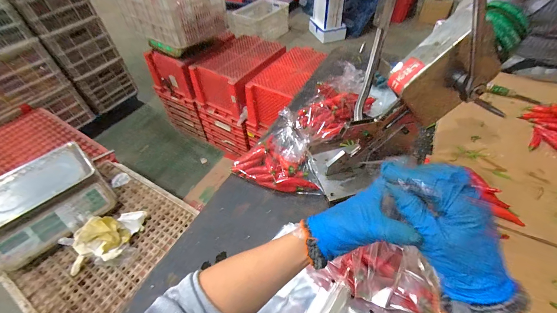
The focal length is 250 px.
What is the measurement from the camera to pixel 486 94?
823 millimetres

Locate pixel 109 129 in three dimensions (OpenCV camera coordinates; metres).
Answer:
(-1.362, -0.220, 2.021)

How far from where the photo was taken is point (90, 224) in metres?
0.754

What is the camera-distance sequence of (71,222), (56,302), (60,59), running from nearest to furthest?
(56,302), (71,222), (60,59)

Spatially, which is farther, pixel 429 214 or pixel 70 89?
pixel 70 89

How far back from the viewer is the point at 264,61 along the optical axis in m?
1.461

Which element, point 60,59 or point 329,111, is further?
point 60,59

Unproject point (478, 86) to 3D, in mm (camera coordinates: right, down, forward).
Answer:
(376, -130, 469)

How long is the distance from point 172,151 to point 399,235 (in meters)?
1.888

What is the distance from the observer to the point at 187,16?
4.419ft

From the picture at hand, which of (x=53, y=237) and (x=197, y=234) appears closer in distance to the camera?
(x=197, y=234)

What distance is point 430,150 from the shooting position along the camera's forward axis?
692 mm

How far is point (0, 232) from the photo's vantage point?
705mm

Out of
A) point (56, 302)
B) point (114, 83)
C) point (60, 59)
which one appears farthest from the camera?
point (114, 83)

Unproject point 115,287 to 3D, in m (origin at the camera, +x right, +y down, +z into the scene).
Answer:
(-0.458, 0.370, 0.705)

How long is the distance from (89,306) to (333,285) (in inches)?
26.07

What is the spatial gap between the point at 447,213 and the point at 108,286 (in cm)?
86.0

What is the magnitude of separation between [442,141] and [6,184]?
1.343m

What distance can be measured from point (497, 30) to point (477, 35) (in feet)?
0.330

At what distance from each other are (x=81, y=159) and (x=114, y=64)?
145.0cm

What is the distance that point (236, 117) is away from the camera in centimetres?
151.1

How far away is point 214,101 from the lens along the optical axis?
5.134ft

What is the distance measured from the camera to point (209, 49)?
1.559 meters
